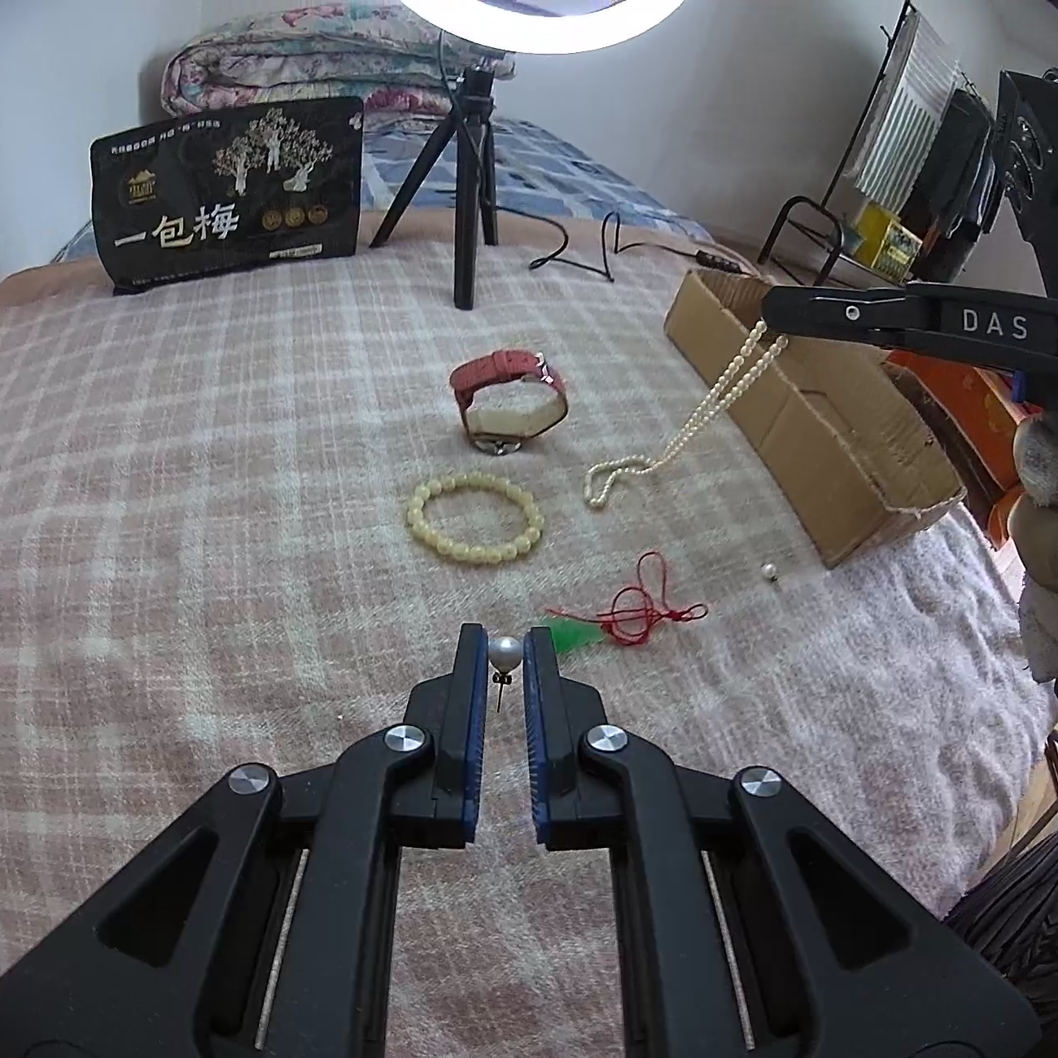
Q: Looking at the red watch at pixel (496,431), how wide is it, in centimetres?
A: Around 5.5cm, I'd say.
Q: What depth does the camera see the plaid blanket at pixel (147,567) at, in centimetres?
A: The depth is 18.2cm.
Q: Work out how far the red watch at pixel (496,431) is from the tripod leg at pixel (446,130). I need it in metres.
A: They're about 0.262m apart.
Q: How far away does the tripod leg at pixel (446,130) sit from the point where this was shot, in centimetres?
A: Estimated at 30.7cm.
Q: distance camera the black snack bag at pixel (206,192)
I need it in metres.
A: Roughly 0.281m from the viewpoint.
